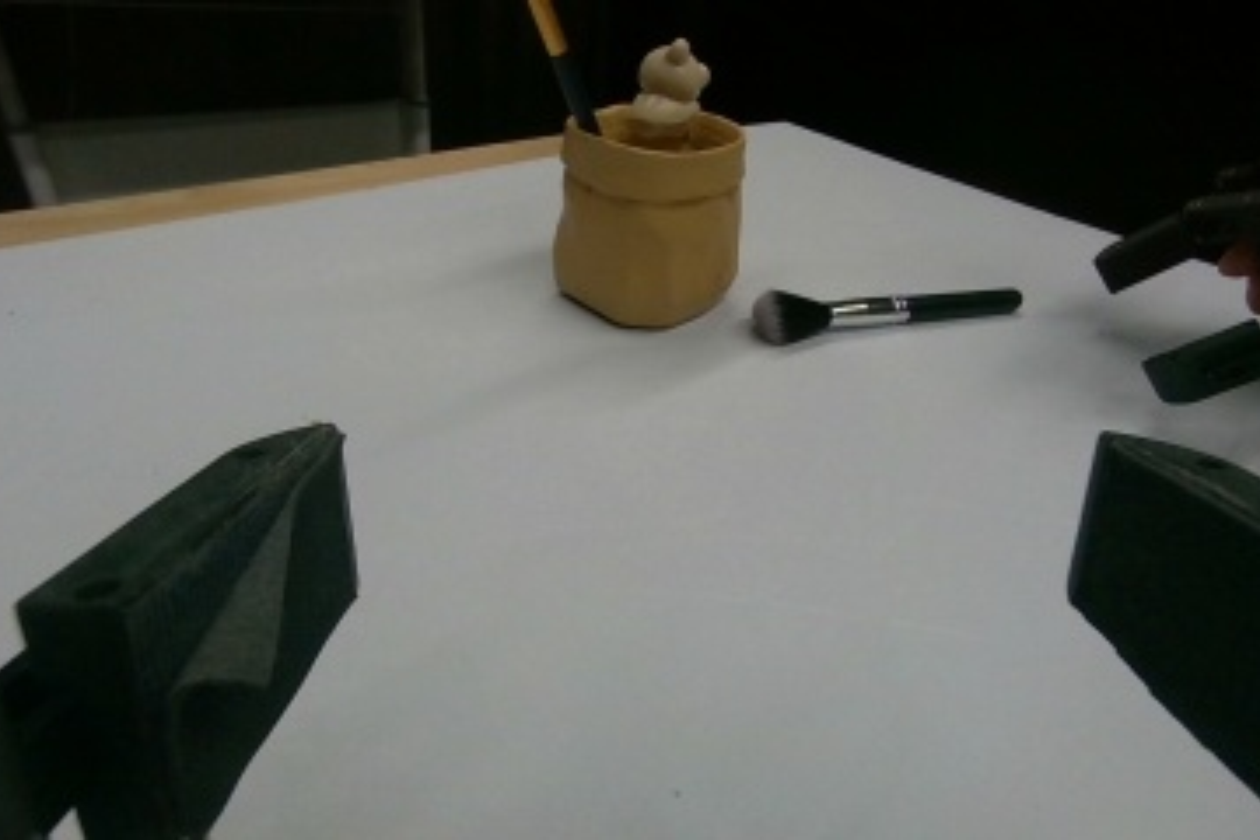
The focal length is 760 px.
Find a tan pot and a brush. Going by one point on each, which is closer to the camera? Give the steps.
Tan pot: pixel (652, 201), depth: about 29.5 cm
Brush: pixel (789, 320), depth: about 32.7 cm
Comparison: 29.5 < 32.7
Closer: tan pot
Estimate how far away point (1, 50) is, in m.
1.233
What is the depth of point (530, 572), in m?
0.212
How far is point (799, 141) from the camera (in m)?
0.623
